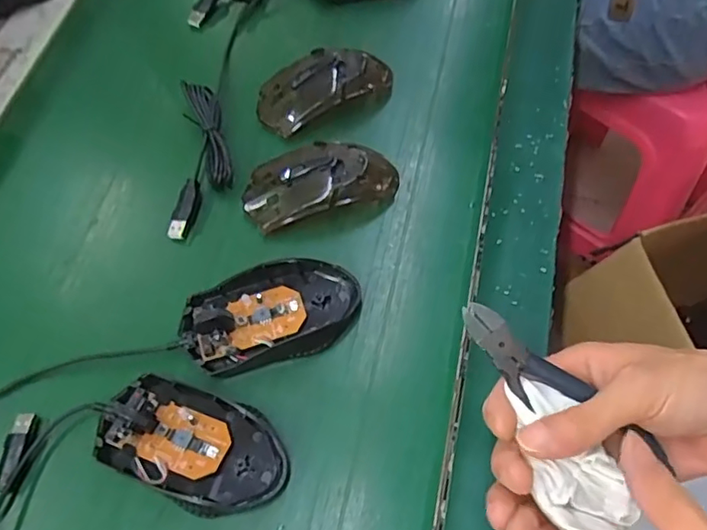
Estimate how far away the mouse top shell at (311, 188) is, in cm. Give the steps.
Opposite edges: (242, 206), (395, 167)
True size: about 11.3 cm
Size in the image = sqrt((395 - 242)^2 + (206 - 167)^2) = 158 px
Focal length: about 570 px
Depth = focal length * true size / size in the image = 570 * 11.3 / 158 = 40.8 cm
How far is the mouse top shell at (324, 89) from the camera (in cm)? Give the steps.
Opposite edges: (256, 115), (385, 63)
True size: about 10.9 cm
Size in the image = sqrt((385 - 256)^2 + (115 - 63)^2) = 139 px
Depth = focal length * true size / size in the image = 570 * 10.9 / 139 = 44.7 cm
